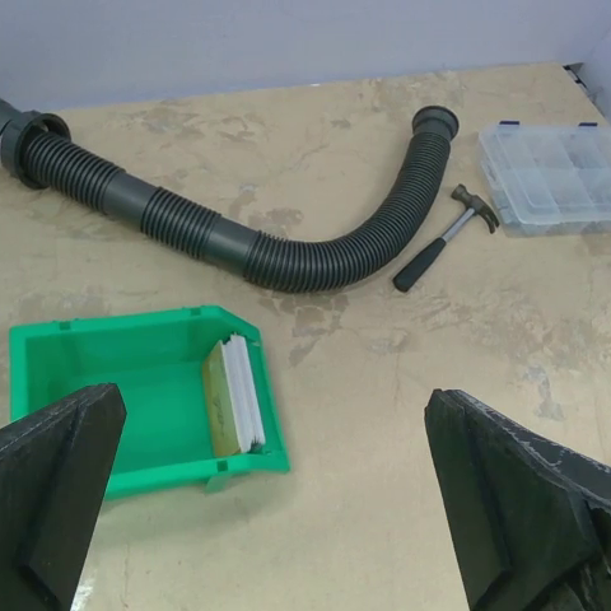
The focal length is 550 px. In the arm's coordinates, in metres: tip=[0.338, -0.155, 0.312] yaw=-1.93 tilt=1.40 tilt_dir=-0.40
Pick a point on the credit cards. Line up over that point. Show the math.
Credit cards: at (236, 395)
Spot straight below the gripper: (210, 554)
Offset right in the image: about 0.008 m
Offset up in the image: about 0.099 m
Image right, in the arm's axes = (cos(yaw), sin(yaw)) = (cos(-1.93), sin(-1.93)) = (-0.352, -0.936)
Image up, in the arm's axes = (-sin(yaw), cos(yaw)) = (0.936, -0.352)
Move = offset right * image right + offset up * image up = 0.008 * (-0.352, -0.936) + 0.099 * (0.936, -0.352) = (0.090, -0.042) m
New position = tip + move = (0.338, -0.155) + (0.090, -0.042) = (0.428, -0.197) m
Length of the move = sqrt(0.090^2 + (-0.042)^2) = 0.099 m
Lined up already (within 0.02 m)? 0.099 >= 0.02, so no
